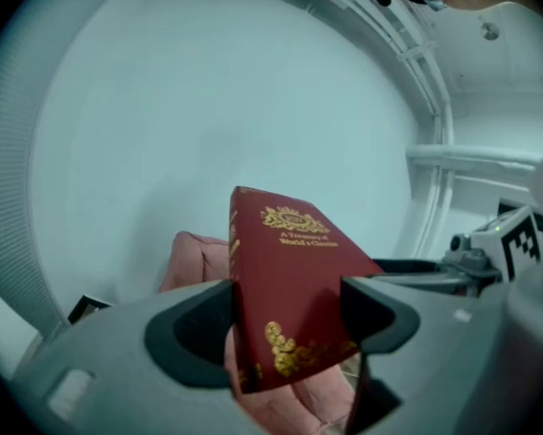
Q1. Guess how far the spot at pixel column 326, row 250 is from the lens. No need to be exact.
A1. About 135 mm

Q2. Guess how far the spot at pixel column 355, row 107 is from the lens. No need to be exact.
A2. About 884 mm

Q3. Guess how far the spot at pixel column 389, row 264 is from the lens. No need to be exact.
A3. About 151 mm

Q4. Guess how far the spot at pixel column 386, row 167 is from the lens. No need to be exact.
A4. About 1158 mm

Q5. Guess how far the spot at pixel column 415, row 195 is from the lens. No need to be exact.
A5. About 1465 mm

